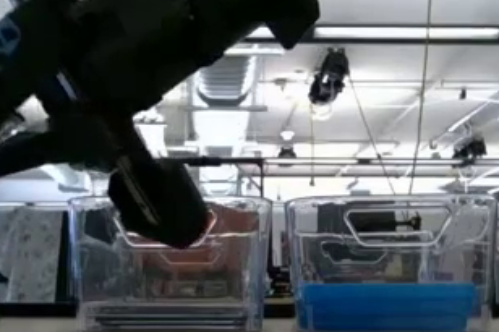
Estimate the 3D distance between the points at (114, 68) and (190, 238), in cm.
8.9
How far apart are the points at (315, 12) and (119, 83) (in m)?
0.11
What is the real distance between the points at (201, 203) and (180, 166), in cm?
2.2
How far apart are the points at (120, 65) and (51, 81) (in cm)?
8.5
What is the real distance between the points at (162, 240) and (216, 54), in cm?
9.6
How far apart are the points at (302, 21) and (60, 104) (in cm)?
14.4
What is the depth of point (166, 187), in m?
0.25
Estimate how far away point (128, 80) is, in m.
0.24
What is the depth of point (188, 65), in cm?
26.0
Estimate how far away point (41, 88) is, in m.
0.31
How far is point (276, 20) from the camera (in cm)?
30.0
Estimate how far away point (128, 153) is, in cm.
26.3
